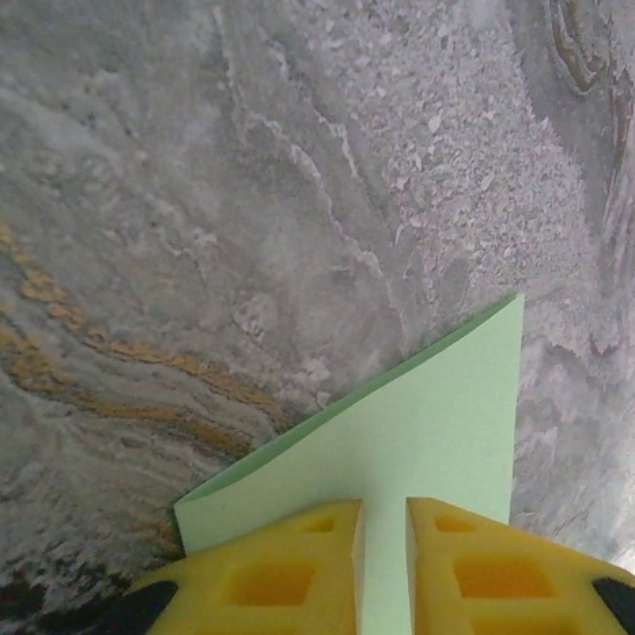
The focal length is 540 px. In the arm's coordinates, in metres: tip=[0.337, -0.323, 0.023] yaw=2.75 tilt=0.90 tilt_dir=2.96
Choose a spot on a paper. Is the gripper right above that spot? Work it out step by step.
Paper: at (426, 431)
Going straight down, the gripper lands at: (346, 510)
Error right in the picture ≈ 0.024 m
Error up in the picture ≈ 0.008 m
Picture right, in the arm's axes = (cos(yaw), sin(yaw)) = (cos(2.75), sin(2.75)) = (-0.924, 0.382)
Picture up, in the arm's axes = (-sin(yaw), cos(yaw)) = (-0.382, -0.924)
Move = error right * picture right + error up * picture up = 0.024 * (-0.924, 0.382) + 0.008 * (-0.382, -0.924) = (-0.025, 0.002) m
New position = tip + move = (0.337, -0.323) + (-0.025, 0.002) = (0.312, -0.321) m
Distance to move = sqrt((-0.025)^2 + 0.002^2) = 0.025 m
Lined up (within 0.02 m)? 0.025 >= 0.02, so no
